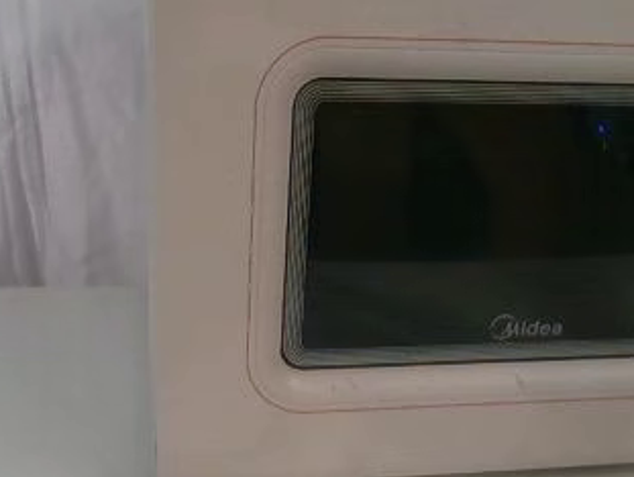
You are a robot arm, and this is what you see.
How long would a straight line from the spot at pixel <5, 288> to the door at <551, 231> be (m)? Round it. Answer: roughly 0.49 metres
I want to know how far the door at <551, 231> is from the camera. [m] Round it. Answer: roughly 0.36 metres
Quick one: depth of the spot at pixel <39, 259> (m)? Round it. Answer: roughly 0.68 metres
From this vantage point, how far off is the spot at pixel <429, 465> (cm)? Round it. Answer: roughly 39 centimetres
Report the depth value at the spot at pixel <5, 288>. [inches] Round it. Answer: roughly 27 inches
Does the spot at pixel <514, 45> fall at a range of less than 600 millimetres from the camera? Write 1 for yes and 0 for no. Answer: 1
